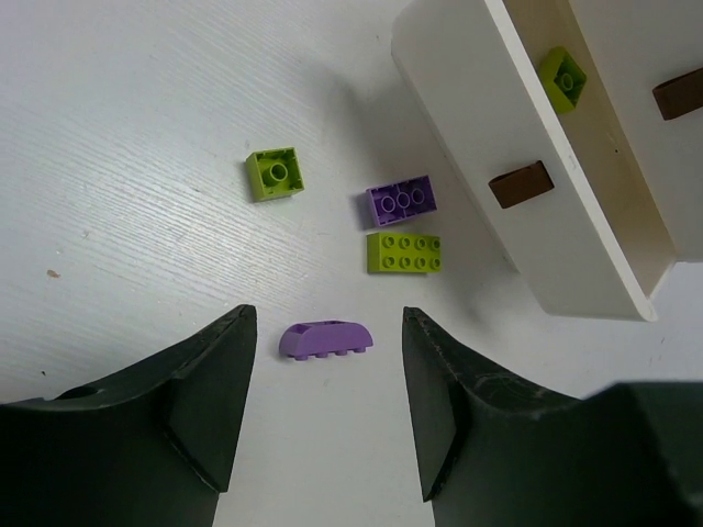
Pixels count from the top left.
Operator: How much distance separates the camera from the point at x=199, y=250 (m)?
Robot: 0.298
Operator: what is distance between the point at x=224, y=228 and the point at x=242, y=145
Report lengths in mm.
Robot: 64
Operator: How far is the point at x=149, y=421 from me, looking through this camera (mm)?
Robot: 71
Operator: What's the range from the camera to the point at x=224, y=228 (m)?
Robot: 0.307
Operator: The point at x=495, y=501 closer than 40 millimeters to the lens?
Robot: No
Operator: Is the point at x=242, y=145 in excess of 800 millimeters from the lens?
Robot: No
